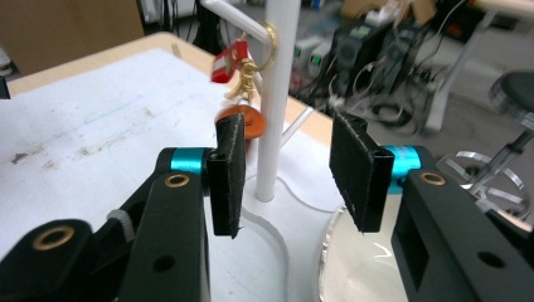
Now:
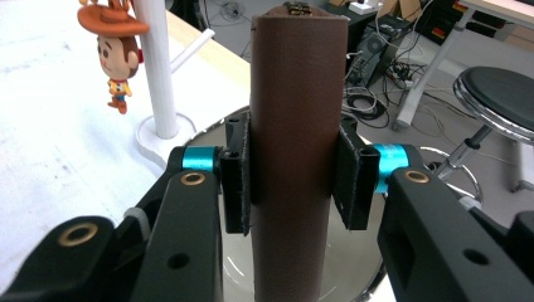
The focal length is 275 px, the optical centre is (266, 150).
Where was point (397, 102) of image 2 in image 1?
[422, 107]
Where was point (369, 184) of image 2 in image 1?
on the gripper
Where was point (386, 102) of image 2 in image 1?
[411, 108]
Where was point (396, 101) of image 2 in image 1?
[421, 106]
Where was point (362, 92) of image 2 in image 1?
[386, 99]
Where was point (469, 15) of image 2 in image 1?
[491, 15]
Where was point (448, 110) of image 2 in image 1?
[477, 109]
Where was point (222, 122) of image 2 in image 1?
hidden
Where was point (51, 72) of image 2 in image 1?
[144, 139]
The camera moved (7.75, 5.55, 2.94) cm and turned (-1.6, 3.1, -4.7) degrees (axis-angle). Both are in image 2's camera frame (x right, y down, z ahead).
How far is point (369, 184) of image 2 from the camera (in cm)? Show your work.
Same point in image 1: it moves with the camera, so can't triangulate
Depth ≈ 8.1 cm
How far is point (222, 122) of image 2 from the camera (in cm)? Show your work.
Same point in image 1: hidden, so can't triangulate
Depth ≈ 17.8 cm
